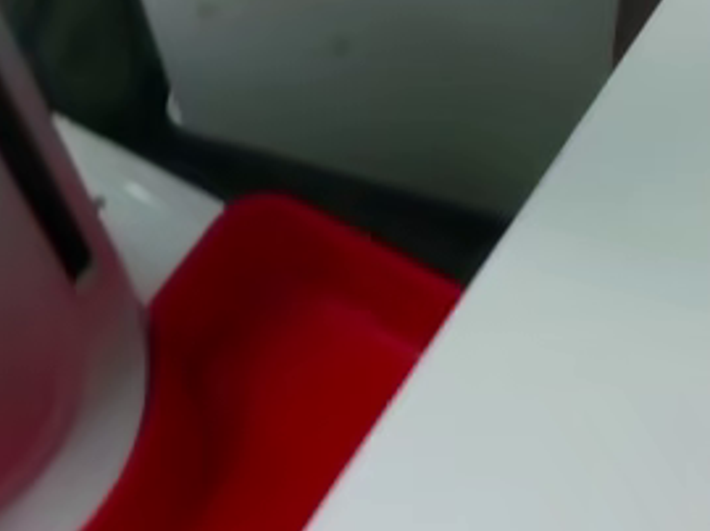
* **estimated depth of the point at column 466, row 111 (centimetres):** 102.6
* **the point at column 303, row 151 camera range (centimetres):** 115.9
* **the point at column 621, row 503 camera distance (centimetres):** 27.9
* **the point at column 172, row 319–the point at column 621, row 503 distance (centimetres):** 54.9
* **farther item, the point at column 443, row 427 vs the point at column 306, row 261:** point at column 306, row 261
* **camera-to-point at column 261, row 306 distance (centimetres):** 85.8
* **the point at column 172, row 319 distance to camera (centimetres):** 81.0
